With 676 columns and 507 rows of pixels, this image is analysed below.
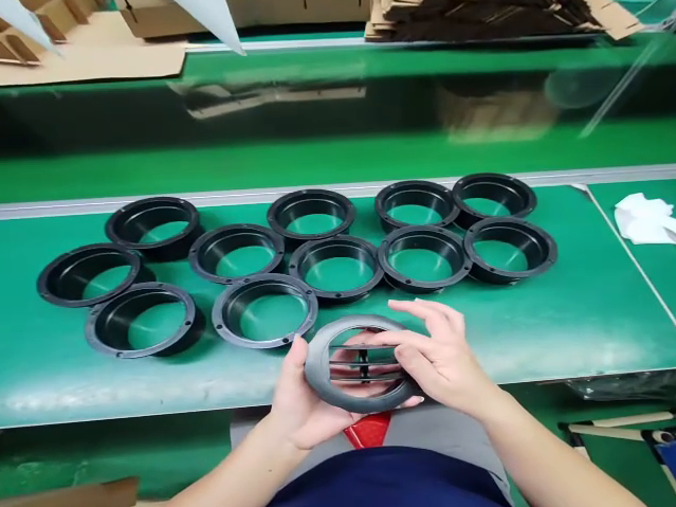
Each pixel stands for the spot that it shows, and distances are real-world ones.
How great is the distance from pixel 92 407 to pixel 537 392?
1.174 metres

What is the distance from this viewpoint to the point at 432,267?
0.474m

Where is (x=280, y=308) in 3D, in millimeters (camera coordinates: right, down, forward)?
(-76, 99, 454)

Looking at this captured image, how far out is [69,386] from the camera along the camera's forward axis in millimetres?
413

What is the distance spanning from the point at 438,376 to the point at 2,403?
0.515m

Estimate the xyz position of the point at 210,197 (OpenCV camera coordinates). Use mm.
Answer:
(-180, -100, 532)

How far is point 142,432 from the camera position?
1.034 m

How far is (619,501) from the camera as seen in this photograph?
0.729 feet

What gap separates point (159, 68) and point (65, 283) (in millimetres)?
731

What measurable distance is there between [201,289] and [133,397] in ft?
0.623

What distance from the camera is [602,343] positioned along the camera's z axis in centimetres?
37.7

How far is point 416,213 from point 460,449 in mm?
494

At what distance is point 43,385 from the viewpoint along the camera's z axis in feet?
1.375

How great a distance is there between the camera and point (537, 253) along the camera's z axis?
0.444 meters

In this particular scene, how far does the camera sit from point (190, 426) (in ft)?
3.362

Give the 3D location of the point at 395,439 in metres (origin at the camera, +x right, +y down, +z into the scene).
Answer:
(0.104, 0.443, 0.536)

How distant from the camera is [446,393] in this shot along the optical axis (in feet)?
0.878

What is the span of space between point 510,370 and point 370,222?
0.349 m
